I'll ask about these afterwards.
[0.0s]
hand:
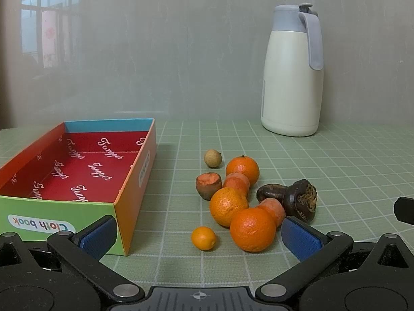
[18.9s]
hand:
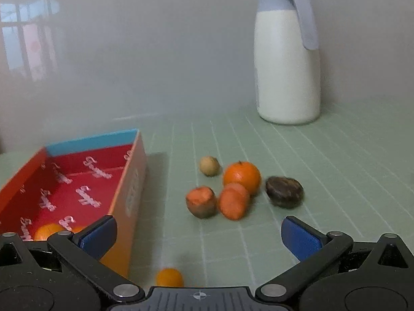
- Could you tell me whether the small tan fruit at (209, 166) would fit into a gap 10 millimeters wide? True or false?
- false
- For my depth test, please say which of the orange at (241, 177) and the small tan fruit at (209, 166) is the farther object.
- the small tan fruit
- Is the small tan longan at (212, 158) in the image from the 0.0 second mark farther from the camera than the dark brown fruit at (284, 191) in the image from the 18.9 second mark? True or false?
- true
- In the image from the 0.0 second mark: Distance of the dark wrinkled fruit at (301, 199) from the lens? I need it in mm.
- roughly 236 millimeters
